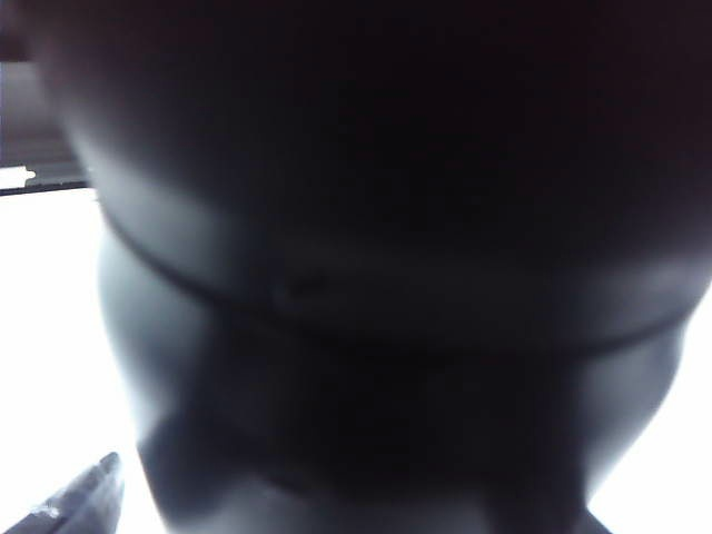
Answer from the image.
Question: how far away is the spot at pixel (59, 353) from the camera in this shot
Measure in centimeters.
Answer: 23.4 centimeters

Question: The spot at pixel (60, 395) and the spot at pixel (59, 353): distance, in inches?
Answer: 1.0 inches

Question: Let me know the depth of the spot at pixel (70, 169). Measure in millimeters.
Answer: 358 millimeters

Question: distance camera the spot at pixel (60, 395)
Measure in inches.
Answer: 8.6 inches

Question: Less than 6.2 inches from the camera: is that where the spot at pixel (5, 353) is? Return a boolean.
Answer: False

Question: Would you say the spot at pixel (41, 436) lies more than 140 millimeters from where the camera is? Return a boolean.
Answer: True

